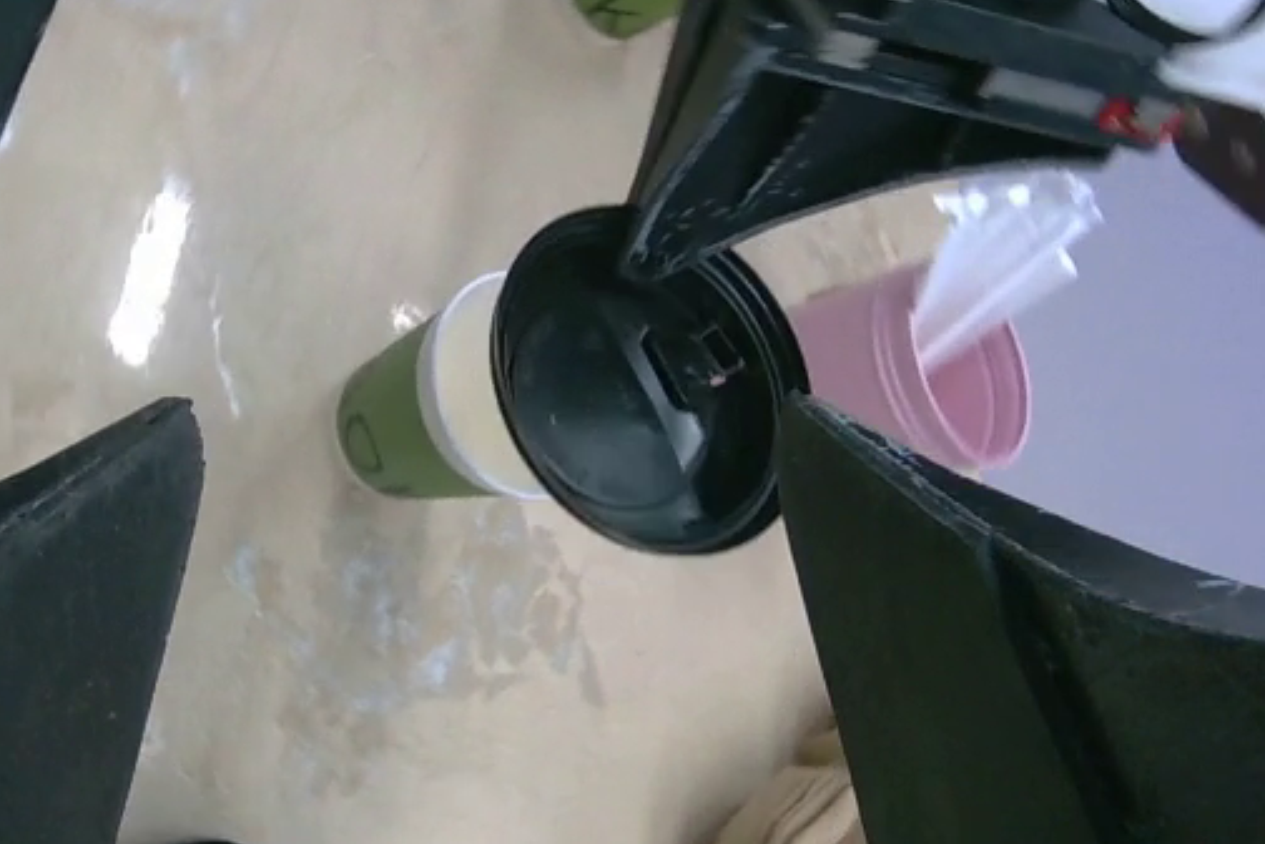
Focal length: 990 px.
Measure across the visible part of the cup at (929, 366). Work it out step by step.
Real size: about 12.5 cm
Endpoints: (811, 299), (1026, 422)
Size in the image = sqrt((1026 - 811)^2 + (422 - 299)^2) = 248 px
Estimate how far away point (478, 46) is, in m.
0.562
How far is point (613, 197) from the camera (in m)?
0.595
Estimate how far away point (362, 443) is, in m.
0.411
